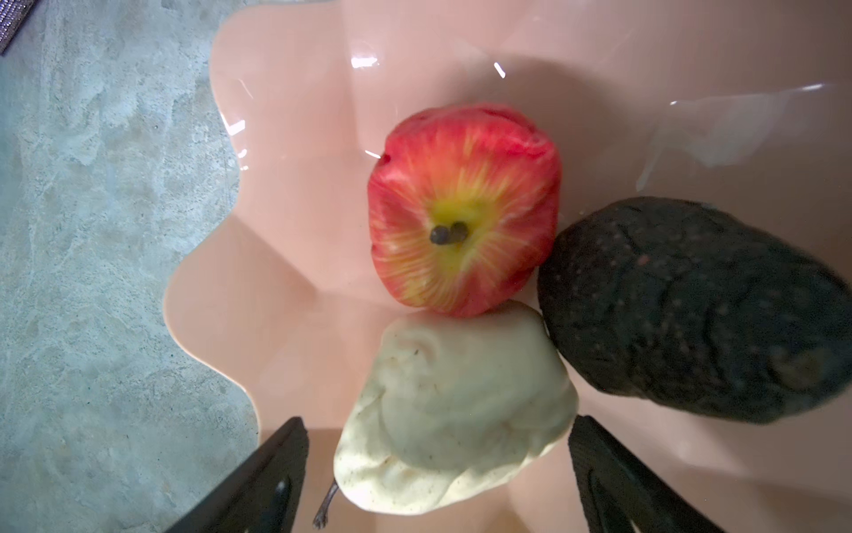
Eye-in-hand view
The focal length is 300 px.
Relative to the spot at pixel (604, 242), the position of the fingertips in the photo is lower.
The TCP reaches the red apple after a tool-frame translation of 0.01m to the right, 0.06m up and 0.02m forward.
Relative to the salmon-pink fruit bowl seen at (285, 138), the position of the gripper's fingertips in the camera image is lower.
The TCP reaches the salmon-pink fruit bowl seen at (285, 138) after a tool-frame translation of 0.06m to the left, 0.07m up and 0.07m forward.
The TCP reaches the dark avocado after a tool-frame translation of 0.05m to the right, 0.05m up and 0.01m back.
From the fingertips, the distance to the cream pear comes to 0.02m.
